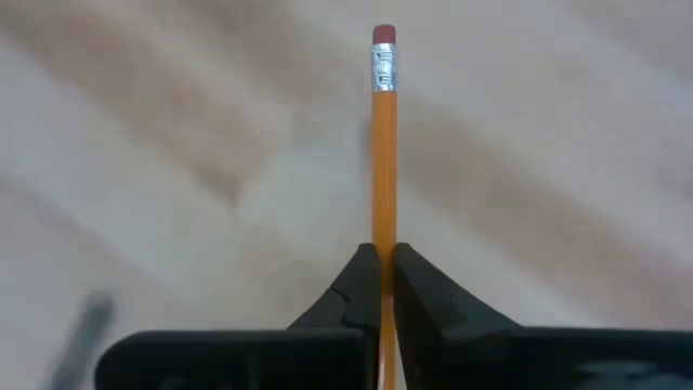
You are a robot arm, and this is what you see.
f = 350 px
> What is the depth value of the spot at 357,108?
15.0 cm
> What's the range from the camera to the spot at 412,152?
14.8 cm
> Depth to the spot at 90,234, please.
14.4 cm
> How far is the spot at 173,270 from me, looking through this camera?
14.2 cm
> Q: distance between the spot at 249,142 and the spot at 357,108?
4.8 cm
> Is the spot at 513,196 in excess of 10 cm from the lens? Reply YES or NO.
YES
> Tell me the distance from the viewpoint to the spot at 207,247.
14.3 cm
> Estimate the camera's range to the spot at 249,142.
14.8 cm
